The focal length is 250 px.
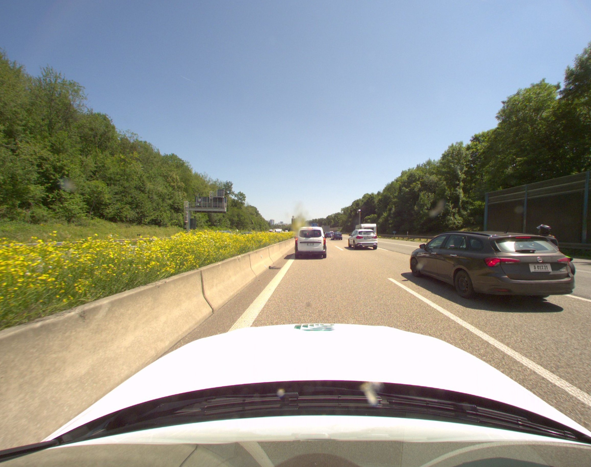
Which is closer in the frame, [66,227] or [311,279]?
[311,279]

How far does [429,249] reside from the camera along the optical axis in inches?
276

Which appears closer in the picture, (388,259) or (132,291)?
(132,291)

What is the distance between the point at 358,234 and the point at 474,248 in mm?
14301

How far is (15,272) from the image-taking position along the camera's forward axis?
7.37 feet

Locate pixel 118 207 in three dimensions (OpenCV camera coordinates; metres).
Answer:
(-28.87, -4.26, 42.58)

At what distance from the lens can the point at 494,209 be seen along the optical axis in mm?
20256

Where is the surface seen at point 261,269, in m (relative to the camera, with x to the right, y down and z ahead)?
(-1.21, 1.29, 9.13)

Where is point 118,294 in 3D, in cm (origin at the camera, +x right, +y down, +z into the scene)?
(-197, 67, 291)

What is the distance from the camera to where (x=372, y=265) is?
415 inches

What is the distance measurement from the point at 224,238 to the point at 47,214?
3437 cm

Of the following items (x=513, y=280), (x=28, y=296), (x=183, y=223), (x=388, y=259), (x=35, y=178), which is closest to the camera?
(x=28, y=296)

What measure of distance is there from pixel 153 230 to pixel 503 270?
49469 millimetres

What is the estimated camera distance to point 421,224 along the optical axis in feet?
155

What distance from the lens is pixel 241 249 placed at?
8.40 meters

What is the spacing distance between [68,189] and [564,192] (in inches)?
2060

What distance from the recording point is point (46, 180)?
34473 mm

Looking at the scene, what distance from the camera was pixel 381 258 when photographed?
42.4 ft

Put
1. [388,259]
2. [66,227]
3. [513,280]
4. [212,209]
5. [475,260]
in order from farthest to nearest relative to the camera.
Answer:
[212,209], [66,227], [388,259], [475,260], [513,280]

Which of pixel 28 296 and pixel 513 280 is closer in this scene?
pixel 28 296

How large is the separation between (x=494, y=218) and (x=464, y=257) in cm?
2020

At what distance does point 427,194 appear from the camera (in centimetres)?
4879

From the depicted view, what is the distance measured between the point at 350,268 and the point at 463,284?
473 cm
